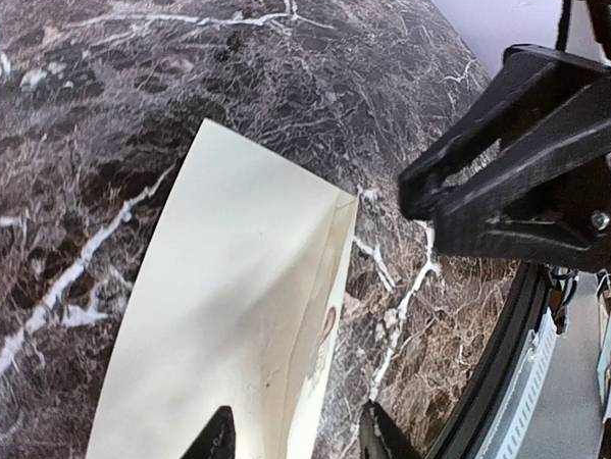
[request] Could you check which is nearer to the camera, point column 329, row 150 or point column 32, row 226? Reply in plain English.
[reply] Point column 32, row 226, it seems.
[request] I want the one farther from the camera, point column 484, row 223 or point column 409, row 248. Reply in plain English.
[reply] Point column 409, row 248.
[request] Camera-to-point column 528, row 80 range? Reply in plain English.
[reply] About 0.090 m from the camera.
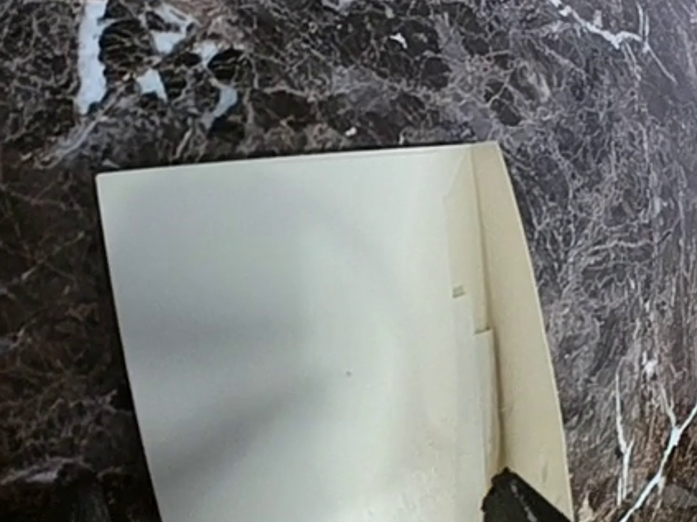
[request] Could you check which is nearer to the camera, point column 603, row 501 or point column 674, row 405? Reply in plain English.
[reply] Point column 603, row 501, it seems.
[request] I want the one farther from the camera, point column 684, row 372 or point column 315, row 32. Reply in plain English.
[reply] Point column 684, row 372.
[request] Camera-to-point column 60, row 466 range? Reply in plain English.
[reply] About 0.097 m from the camera.
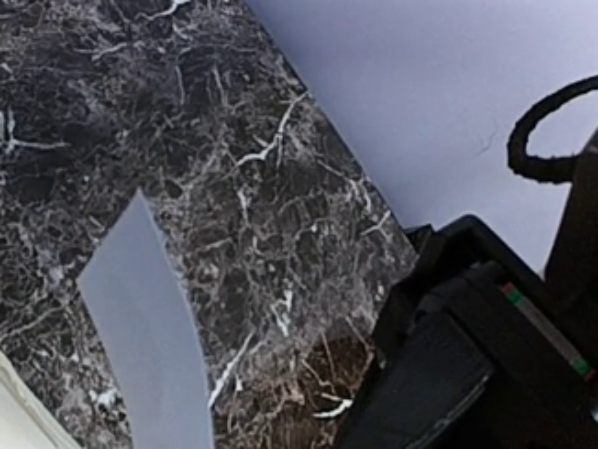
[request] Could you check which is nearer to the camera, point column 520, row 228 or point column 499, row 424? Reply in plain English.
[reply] Point column 499, row 424, it seems.
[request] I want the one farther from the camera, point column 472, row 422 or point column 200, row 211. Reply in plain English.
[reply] Point column 200, row 211.
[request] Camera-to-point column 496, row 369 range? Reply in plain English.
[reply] About 0.132 m from the camera.
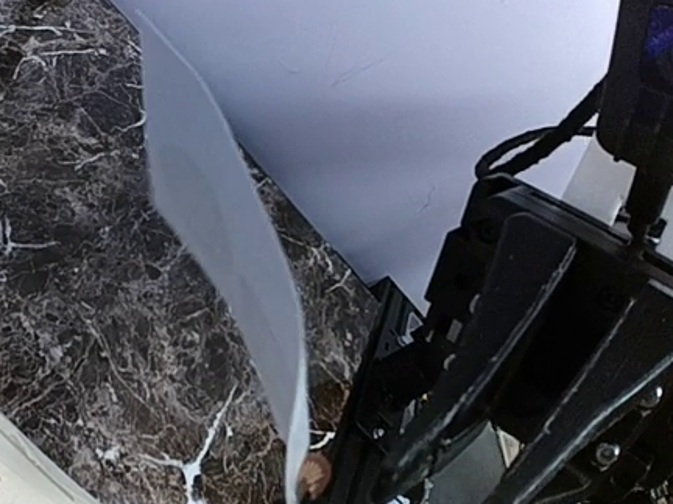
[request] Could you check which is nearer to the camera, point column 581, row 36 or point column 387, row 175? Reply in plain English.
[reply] Point column 581, row 36, it seems.
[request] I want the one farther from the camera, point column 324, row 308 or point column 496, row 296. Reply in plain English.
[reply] Point column 324, row 308.
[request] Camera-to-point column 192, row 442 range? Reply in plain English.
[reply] About 0.385 m from the camera.
